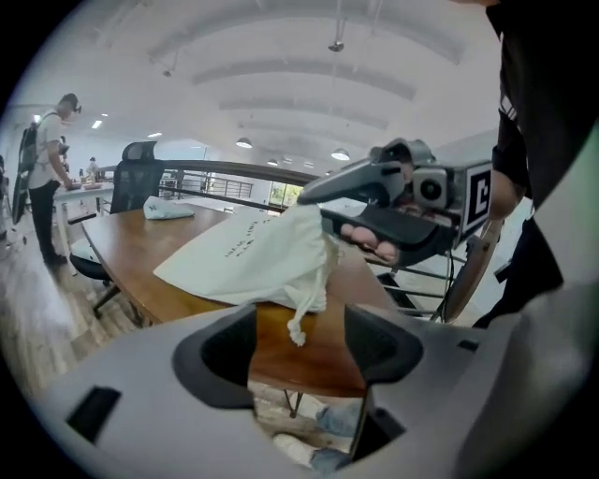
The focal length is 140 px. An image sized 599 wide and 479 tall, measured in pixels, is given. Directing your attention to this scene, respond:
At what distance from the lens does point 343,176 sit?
122 millimetres

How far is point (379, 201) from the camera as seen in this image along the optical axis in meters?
0.14

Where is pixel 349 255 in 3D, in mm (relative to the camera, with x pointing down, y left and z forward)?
(63, -174, 470)

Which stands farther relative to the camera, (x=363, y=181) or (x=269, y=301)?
(x=269, y=301)

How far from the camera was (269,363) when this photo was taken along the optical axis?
0.373ft

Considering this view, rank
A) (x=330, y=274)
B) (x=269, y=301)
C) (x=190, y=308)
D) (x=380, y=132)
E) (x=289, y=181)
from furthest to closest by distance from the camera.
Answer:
1. (x=380, y=132)
2. (x=289, y=181)
3. (x=330, y=274)
4. (x=269, y=301)
5. (x=190, y=308)

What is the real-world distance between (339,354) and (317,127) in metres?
5.43

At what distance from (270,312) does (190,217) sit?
55.4 centimetres

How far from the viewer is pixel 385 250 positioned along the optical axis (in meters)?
0.11

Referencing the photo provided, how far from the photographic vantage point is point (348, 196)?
0.13 m

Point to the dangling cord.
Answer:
(297, 336)

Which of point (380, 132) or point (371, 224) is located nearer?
point (371, 224)

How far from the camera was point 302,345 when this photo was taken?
5.54 inches

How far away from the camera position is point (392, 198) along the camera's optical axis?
0.14 meters

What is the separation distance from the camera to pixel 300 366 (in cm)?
11.6

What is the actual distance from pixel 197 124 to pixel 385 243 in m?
5.54

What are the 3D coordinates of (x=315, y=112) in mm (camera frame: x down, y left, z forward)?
(-3667, -486, 3306)

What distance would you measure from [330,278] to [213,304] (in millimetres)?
235
